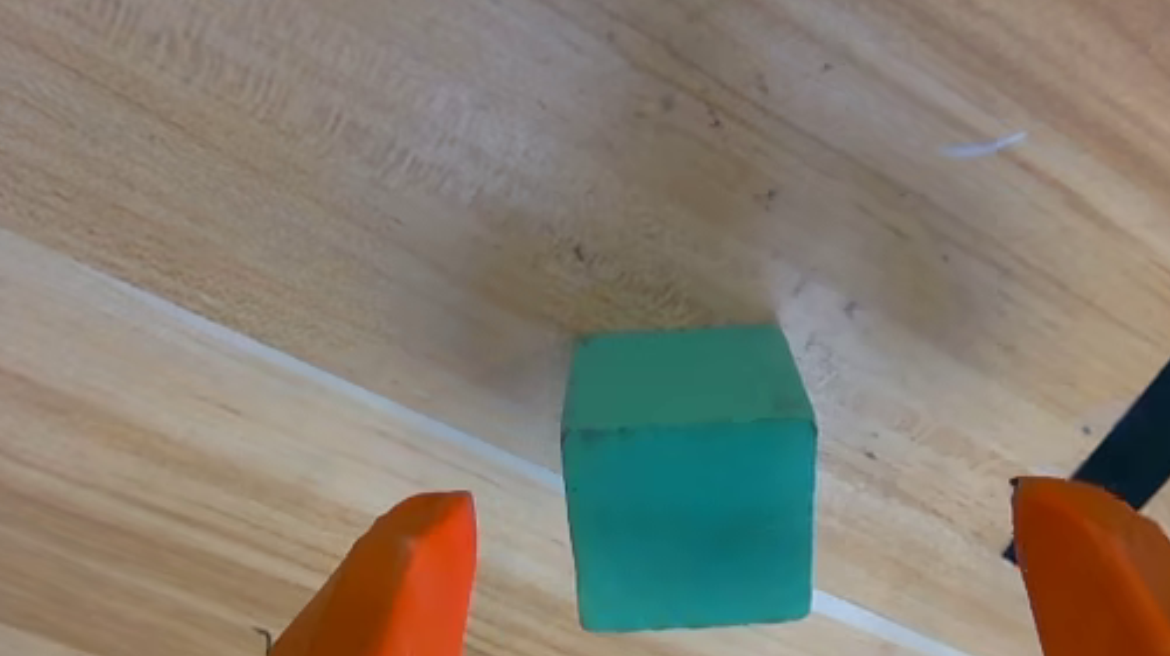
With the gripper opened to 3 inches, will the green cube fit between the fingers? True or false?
True.

